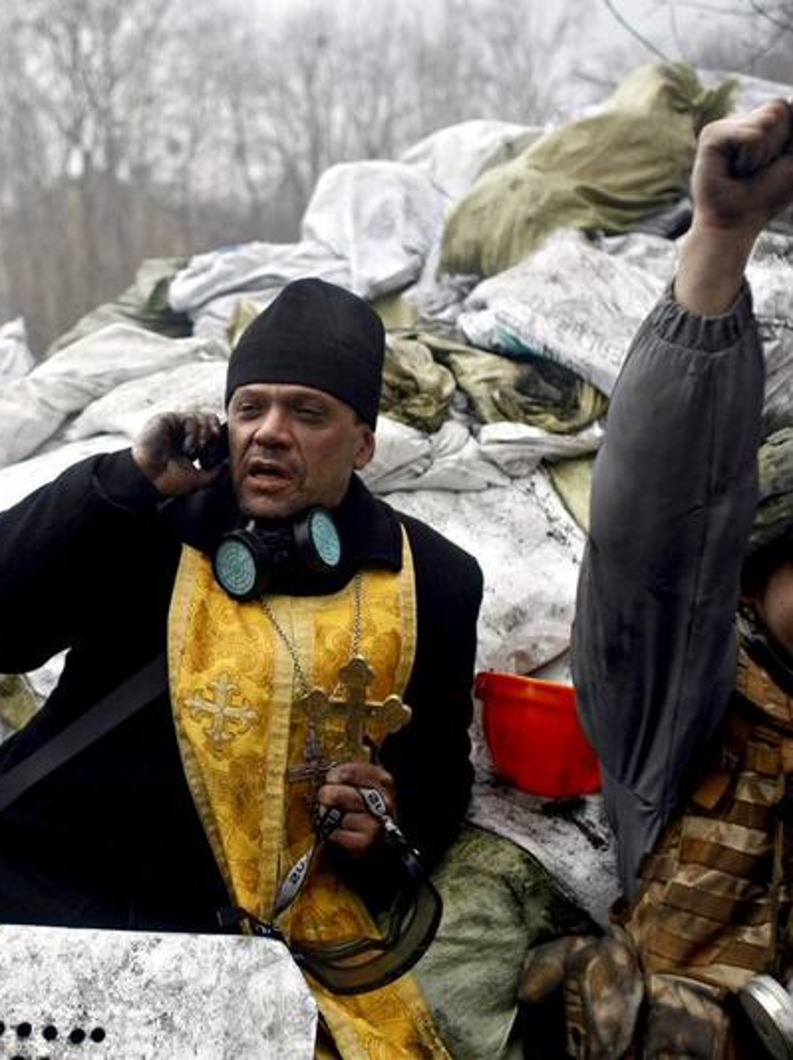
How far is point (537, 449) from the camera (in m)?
2.998
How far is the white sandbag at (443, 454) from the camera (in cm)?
290.8
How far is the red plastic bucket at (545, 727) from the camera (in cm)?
228.9
